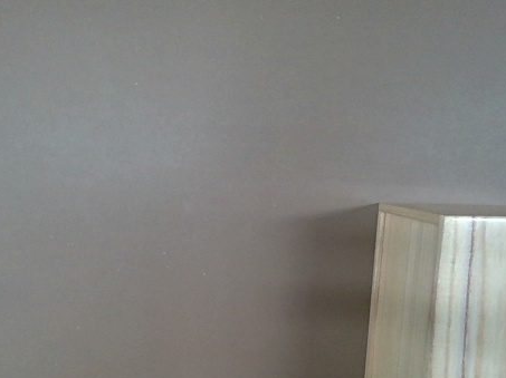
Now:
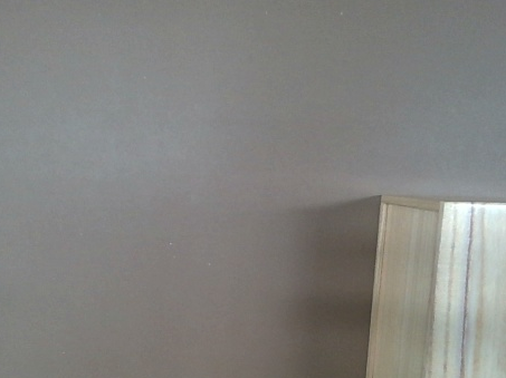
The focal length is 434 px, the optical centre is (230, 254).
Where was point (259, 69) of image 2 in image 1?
[254, 75]
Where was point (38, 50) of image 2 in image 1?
[27, 55]
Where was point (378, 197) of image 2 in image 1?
[375, 206]
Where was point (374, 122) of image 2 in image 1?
[372, 128]
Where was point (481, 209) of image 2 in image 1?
[483, 223]
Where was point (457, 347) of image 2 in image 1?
[457, 364]
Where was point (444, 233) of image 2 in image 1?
[444, 248]
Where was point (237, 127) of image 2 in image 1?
[232, 134]
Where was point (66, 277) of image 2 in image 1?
[58, 287]
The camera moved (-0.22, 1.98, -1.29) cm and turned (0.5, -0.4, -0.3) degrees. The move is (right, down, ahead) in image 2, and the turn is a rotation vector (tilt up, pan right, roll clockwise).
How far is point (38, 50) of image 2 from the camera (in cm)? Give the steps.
Same point in image 1: (27, 55)
Lens distortion: small
With the camera's turn undone = (27, 55) rotated by (-0.5, 0.4, 0.3) degrees = (32, 59)
Disparity in y = 59 - 50 = 9 px, too small to triangulate
Depth: about 61.5 cm
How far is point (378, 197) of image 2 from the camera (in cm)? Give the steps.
Same point in image 1: (375, 206)
Lens distortion: small
With the camera's turn undone = (375, 206) rotated by (-0.5, 0.4, 0.3) degrees = (378, 210)
Disparity in y = 210 - 197 = 13 px
Pixels from centre = 210 - 254 = -44 px
Depth = (focal length * move down - pixels from centre * move ahead) / disparity = (434 * 1.98 - (-44) * (-1.29)) / 13 = (859.32 - 56.76) / 13 = 802.56 / 13 = 61.7 cm
